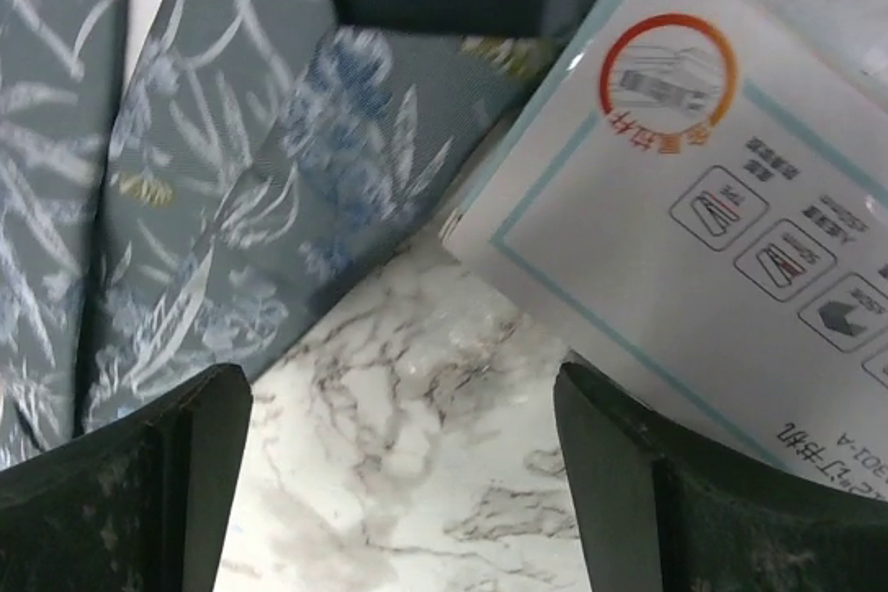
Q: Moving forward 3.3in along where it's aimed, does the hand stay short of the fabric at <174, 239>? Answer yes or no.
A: no
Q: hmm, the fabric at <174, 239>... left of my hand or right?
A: left
